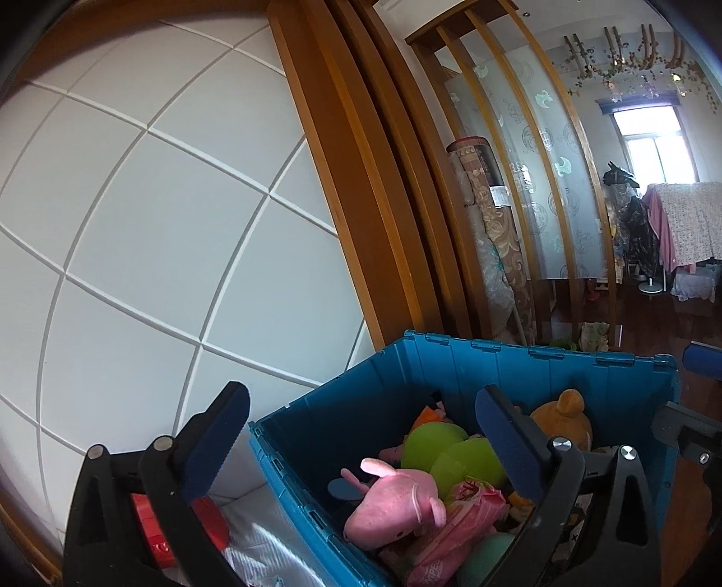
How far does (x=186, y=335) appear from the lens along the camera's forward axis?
22.19 inches

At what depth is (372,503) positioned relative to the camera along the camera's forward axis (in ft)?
0.717

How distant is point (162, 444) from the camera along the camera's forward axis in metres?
0.063

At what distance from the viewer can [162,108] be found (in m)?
0.465

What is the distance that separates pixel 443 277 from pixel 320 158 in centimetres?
50.9

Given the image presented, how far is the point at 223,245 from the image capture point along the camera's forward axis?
61.3cm

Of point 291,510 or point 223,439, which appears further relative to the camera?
point 291,510

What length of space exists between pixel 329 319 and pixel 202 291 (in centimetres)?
35.8

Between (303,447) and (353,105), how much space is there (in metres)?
0.864

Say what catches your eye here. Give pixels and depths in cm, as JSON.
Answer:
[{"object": "pink plush", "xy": [397, 501], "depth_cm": 21.3}, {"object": "green plush", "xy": [451, 456], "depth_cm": 33.1}, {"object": "blue plastic bin", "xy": [541, 352], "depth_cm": 35.8}, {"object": "brown bear", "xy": [564, 416], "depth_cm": 26.8}, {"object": "white panelled wall", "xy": [158, 226], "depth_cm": 51.3}, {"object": "rolled carpet", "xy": [492, 235], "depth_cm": 103.7}]

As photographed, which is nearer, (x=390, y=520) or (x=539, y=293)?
(x=390, y=520)

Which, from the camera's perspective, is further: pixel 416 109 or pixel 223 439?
pixel 416 109

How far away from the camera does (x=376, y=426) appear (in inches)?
22.87

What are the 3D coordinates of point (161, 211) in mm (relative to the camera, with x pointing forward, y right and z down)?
(515, -479, -228)

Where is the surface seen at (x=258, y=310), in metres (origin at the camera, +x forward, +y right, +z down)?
(0.669, -0.256, 0.012)

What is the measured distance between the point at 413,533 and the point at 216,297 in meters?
0.619

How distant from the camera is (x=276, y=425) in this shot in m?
0.460

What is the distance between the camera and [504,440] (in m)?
0.083
